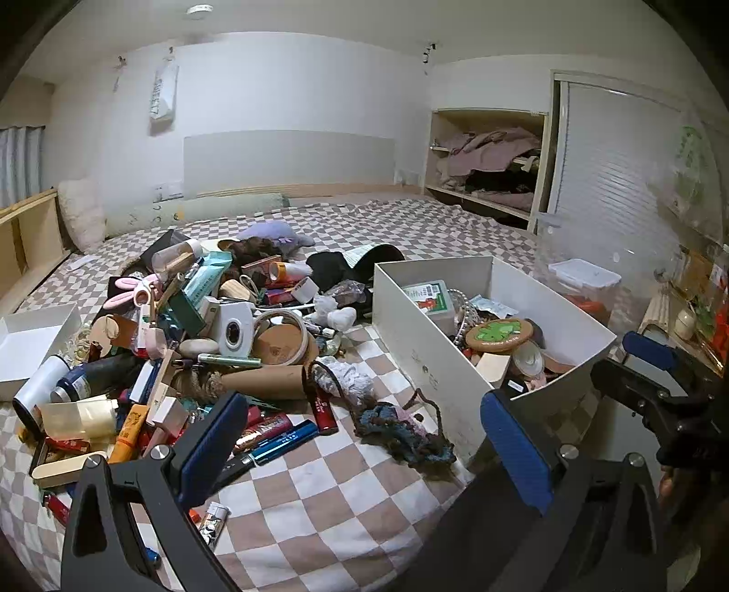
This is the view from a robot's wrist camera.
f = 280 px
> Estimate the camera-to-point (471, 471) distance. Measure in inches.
10.0 inches.
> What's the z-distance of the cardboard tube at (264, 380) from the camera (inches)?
12.1 inches or so.
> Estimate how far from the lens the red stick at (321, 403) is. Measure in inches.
Looks like 12.7 inches.
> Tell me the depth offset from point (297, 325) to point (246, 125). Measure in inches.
Just about 25.1 inches.
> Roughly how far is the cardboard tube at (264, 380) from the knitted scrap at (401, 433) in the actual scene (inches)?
They're about 6.5 inches apart.
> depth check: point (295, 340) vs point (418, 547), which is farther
Point (295, 340) sits farther back.
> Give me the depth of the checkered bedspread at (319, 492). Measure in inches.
8.9 inches or so.
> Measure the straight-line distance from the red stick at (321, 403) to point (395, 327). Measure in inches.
Estimated: 5.8 inches.
